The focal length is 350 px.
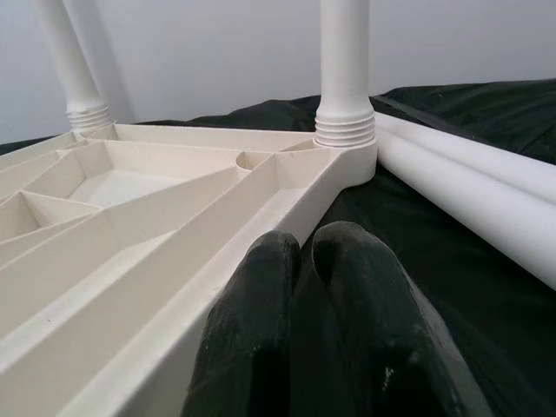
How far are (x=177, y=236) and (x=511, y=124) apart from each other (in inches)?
11.97

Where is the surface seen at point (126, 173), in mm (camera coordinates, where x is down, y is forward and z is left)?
(-32, 344, 149)

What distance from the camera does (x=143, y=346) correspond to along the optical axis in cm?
13.6

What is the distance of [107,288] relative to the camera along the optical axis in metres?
0.150

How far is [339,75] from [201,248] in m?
0.136

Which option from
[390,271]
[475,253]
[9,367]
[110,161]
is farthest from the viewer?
[110,161]

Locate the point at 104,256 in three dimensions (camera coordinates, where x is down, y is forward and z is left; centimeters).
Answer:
(3.1, 21.2, 10.5)

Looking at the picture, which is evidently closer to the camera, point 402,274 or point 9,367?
point 402,274

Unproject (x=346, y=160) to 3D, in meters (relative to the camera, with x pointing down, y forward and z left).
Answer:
(-0.032, 0.246, -0.048)

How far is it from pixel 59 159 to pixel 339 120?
266mm

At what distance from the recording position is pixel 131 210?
0.750 feet

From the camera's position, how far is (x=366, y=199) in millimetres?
235

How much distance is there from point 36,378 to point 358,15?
0.231 meters

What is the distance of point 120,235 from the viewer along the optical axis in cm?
22.2

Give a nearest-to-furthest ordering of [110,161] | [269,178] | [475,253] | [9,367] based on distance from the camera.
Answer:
[9,367] → [475,253] → [269,178] → [110,161]

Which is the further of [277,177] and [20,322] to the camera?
[277,177]

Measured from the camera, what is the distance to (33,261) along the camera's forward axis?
0.187 metres

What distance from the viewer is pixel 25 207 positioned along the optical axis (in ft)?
0.836

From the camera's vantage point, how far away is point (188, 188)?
0.812 ft

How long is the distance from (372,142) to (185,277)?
151 millimetres

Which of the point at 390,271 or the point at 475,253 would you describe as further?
the point at 475,253

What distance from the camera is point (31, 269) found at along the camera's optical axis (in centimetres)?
18.4

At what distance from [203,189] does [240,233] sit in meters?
0.055
